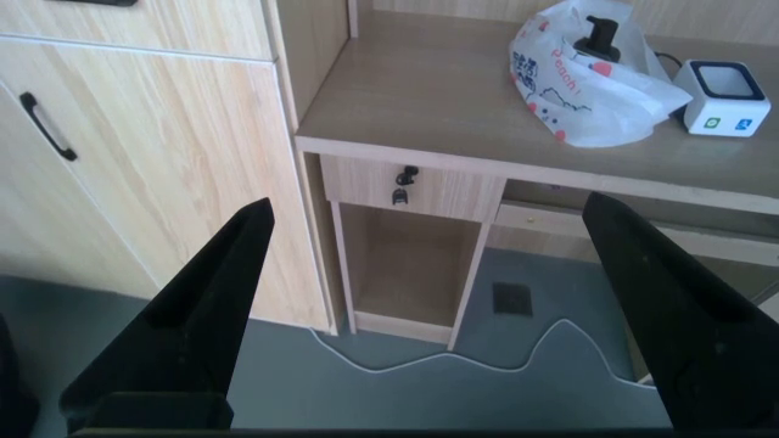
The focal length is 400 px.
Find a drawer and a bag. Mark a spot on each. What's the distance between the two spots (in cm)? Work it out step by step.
Drawer: pixel (450, 194), depth ~ 58.9 cm
Bag: pixel (599, 101), depth ~ 50.7 cm
Gap in the image plane ~ 21.0 cm
Depth gap = 58.9 - 50.7 = 8.2 cm
Total distance = sqrt(gap in the image plane**2 + depth gap**2) = sqrt(21.0**2 + 8.2**2) = 22.5 cm
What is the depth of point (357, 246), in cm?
84.3
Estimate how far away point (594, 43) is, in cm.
52.3
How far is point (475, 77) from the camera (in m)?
0.641
